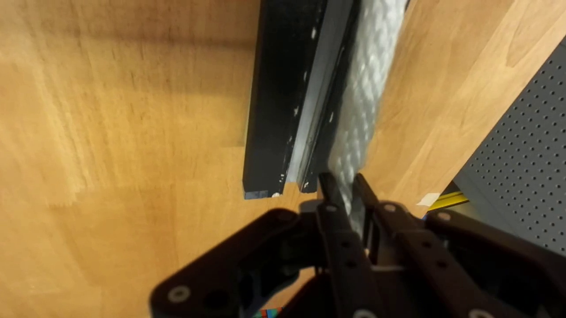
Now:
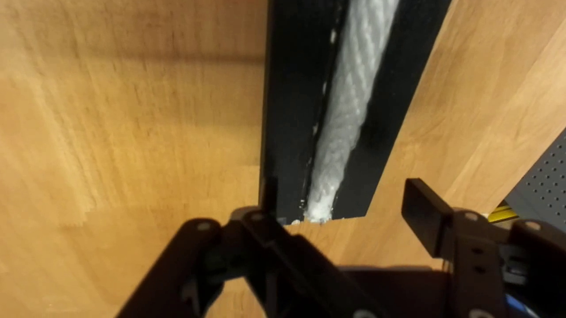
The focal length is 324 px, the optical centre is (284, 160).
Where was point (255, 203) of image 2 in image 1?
[237, 183]
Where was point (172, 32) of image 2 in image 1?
[169, 25]
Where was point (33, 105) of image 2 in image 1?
[33, 89]
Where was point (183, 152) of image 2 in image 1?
[173, 135]
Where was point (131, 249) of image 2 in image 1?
[118, 229]
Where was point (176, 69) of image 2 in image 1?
[171, 59]
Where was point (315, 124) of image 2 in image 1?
[297, 107]
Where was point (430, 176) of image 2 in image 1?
[390, 159]
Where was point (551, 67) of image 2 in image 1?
[488, 66]
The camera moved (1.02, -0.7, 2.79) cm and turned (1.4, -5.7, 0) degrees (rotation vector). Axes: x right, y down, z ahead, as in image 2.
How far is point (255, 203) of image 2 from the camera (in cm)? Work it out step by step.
In image 1: (237, 183)
Lens distortion: small
Corrected for the turn = (237, 183) rotated by (-1.4, 5.7, 0) degrees = (269, 191)
Shift in x = 269 - 255 = 14 px
Pixels from centre = 269 - 284 = -15 px
Depth = (focal length * move right - pixels from centre * move ahead) / shift = (324 * 1.02 - (-15) * 2.79) / 14 = (330.48 - (-41.85)) / 14 = 372.33 / 14 = 26.6 cm
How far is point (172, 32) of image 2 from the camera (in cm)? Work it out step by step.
In image 1: (169, 25)
Lens distortion: small
Corrected for the turn = (169, 25) rotated by (-1.4, 5.7, 0) degrees = (205, 38)
Shift in x = 205 - 172 = 33 px
Pixels from centre = 205 - 284 = -79 px
Depth = (focal length * move right - pixels from centre * move ahead) / shift = (324 * 1.02 - (-79) * 2.79) / 33 = (330.48 - (-220.41)) / 33 = 550.89 / 33 = 16.7 cm
